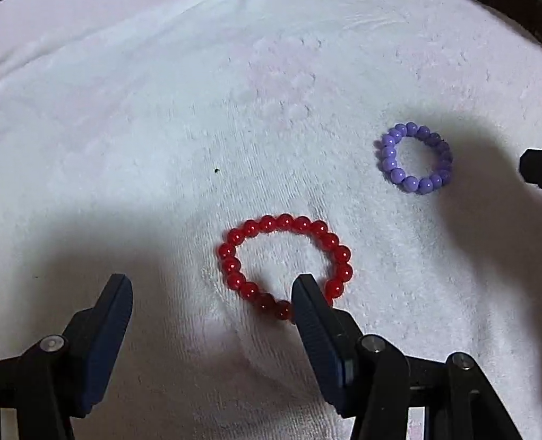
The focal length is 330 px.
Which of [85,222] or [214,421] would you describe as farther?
[85,222]

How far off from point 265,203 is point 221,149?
5.3 cm

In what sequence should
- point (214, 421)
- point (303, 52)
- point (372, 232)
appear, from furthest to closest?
1. point (303, 52)
2. point (372, 232)
3. point (214, 421)

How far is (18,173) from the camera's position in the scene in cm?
20.0

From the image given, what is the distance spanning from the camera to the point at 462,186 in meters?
0.19

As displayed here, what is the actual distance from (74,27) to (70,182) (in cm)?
33.0

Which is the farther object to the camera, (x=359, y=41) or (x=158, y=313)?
(x=359, y=41)

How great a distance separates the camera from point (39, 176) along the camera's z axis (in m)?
0.20

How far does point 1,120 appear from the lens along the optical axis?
0.25 metres

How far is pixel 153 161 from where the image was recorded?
0.674ft

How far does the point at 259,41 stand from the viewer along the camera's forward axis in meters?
0.29

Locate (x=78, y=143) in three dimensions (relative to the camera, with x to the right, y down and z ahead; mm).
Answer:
(-149, -59, 217)

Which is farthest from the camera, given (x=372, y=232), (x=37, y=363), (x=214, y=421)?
(x=372, y=232)

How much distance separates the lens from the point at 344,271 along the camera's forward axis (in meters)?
0.16

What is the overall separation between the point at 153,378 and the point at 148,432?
0.03 m

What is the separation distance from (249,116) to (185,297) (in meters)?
0.14

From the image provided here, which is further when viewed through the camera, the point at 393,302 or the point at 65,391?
the point at 393,302

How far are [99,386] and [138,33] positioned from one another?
397 millimetres

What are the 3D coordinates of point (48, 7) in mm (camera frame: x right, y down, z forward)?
(-336, -338, 342)

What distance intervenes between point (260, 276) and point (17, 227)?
167 millimetres

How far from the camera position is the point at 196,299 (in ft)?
0.51

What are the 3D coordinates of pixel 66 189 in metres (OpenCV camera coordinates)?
(-0.140, -0.020, 0.192)

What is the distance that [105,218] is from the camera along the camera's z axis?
0.18 m
